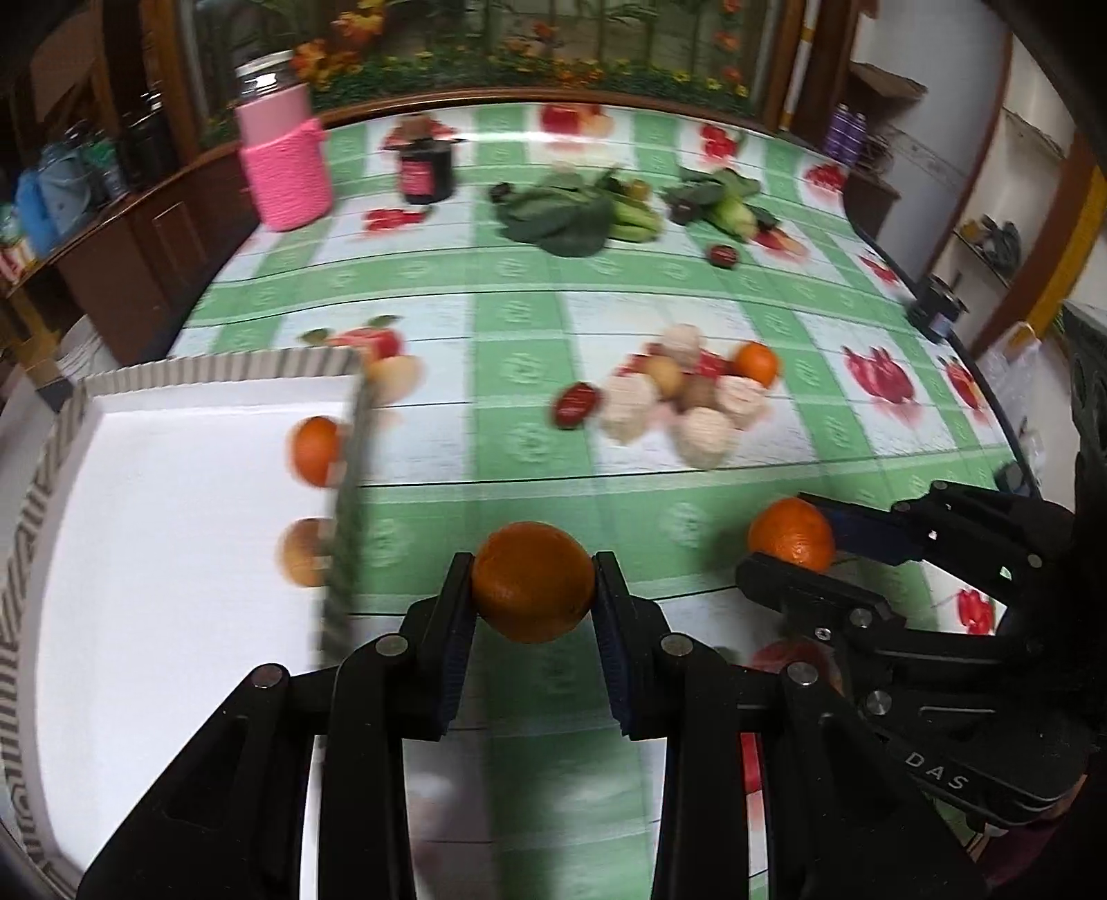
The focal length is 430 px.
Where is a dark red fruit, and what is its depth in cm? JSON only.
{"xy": [576, 406], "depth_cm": 20.0}
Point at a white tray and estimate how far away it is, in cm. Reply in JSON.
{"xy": [174, 554], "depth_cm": 14.9}
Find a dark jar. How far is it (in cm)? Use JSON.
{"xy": [426, 167], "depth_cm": 31.5}
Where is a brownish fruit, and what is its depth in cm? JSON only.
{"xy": [305, 551], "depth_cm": 14.2}
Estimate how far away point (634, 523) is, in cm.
18.4
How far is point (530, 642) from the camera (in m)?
0.105
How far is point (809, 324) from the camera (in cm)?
28.0
